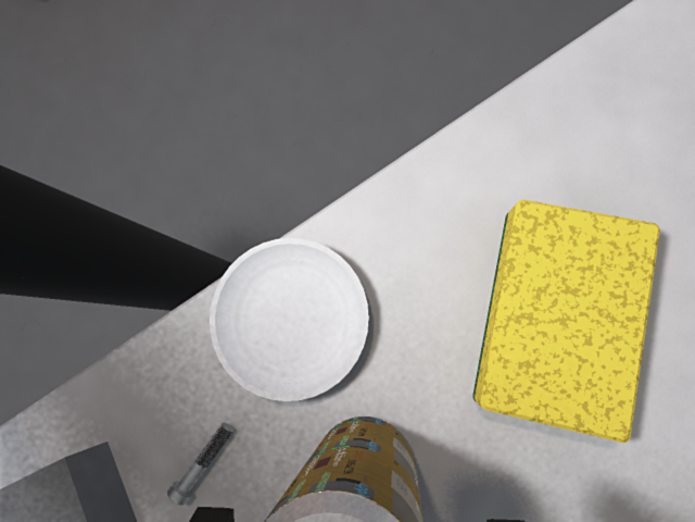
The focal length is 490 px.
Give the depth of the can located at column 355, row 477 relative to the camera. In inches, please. around 6 inches
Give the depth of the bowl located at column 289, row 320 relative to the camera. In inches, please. around 11 inches
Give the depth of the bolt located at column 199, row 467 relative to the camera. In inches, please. around 10 inches
